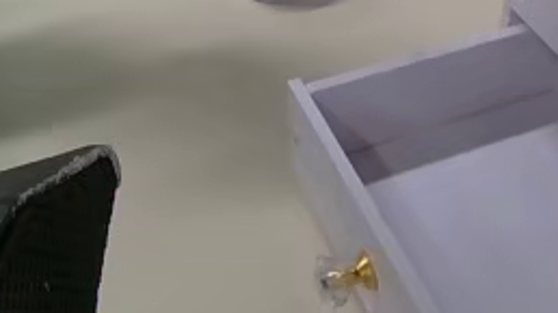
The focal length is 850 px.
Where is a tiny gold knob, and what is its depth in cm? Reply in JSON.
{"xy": [336, 279], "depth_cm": 27.9}
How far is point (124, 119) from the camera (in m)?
0.389
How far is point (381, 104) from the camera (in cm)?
33.5
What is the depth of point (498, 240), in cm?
32.0
